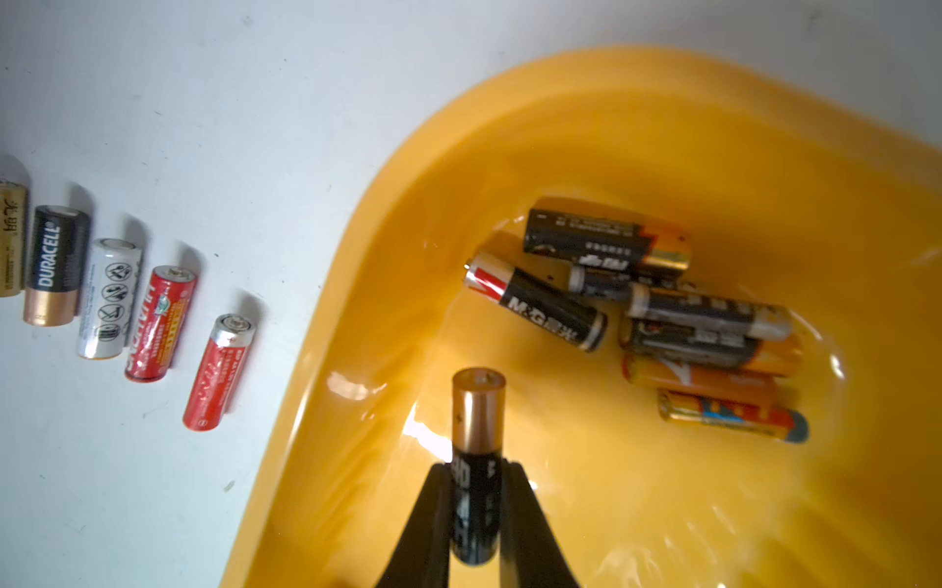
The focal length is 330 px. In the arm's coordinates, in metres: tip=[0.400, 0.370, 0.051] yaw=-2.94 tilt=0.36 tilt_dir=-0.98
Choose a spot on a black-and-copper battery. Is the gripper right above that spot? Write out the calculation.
Black-and-copper battery: at (478, 408)
Where the gripper would land: (472, 480)
Offset right in the picture ≈ 0.003 m
Offset up in the picture ≈ 0.027 m
Picture right, in the arm's axes = (cos(yaw), sin(yaw)) = (cos(-2.94), sin(-2.94)) = (-0.980, -0.200)
Picture up, in the arm's axes = (-sin(yaw), cos(yaw)) = (0.200, -0.980)
Move = offset right · picture right + offset up · picture up = 0.003 · (-0.980, -0.200) + 0.027 · (0.200, -0.980) = (0.002, -0.027) m
Target = tip + move = (0.400, 0.370) + (0.002, -0.027) = (0.402, 0.343) m
Length of the move = √(0.002² + (-0.027)²) = 0.027 m
Lined up (within 0.02 m)? 0.027 ≥ 0.02, so no
